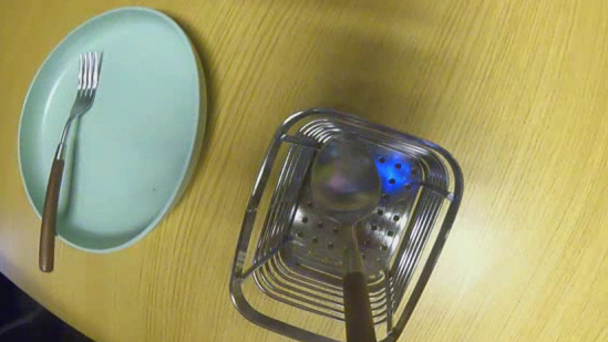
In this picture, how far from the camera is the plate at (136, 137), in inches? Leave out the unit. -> 10.5
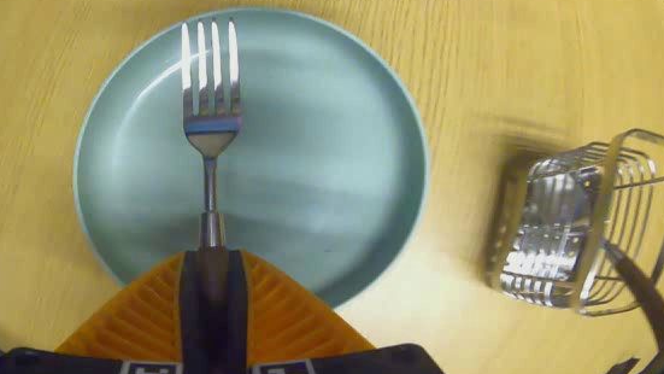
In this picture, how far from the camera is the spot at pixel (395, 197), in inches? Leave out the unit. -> 9.0
